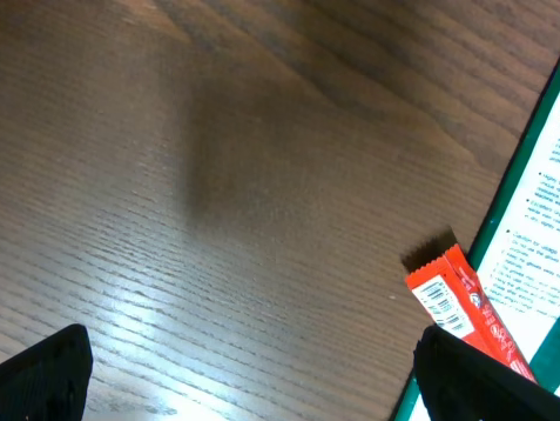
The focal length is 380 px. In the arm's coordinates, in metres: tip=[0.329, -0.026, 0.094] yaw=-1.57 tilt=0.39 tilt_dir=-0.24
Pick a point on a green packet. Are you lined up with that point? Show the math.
Green packet: pixel (546, 254)
Where the gripper would land: (230, 262)
Error right in the image ~ 0.162 m
Error up in the image ~ 0.005 m
Image right, in the arm's axes = (cos(yaw), sin(yaw)) = (cos(-1.57), sin(-1.57)) = (0.001, -1.000)
Image up, in the arm's axes = (-sin(yaw), cos(yaw)) = (1.000, 0.001)
Move = error right * image right + error up * image up = 0.162 * (0.001, -1.000) + 0.005 * (1.000, 0.001) = (0.005, -0.162) m
Goal = tip + move = (0.329, -0.026) + (0.005, -0.162) = (0.334, -0.188) m
Distance to move = sqrt(0.005**2 + (-0.162)**2) = 0.162 m
Lined up (within 0.02 m)? 0.162 >= 0.02, so no
